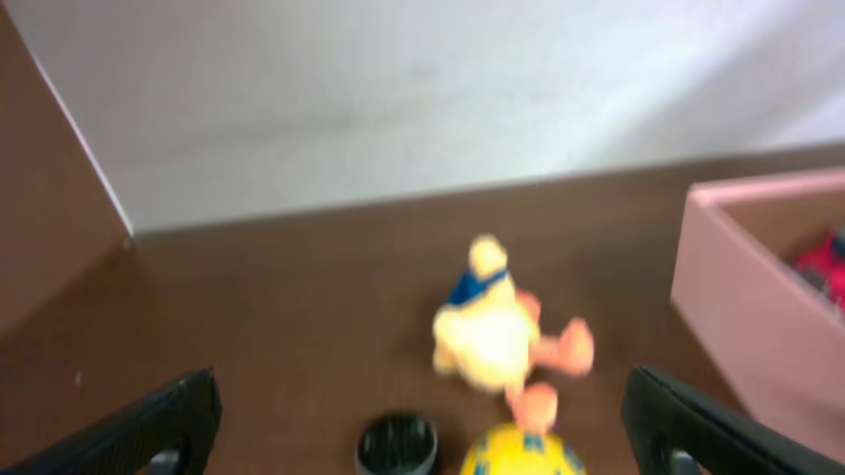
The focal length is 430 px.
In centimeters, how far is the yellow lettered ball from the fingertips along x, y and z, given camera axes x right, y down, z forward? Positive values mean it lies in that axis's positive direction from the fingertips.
(4.6, 7.8, 12.7)
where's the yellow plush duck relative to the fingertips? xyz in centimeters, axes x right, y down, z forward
(4.7, 3.9, 19.7)
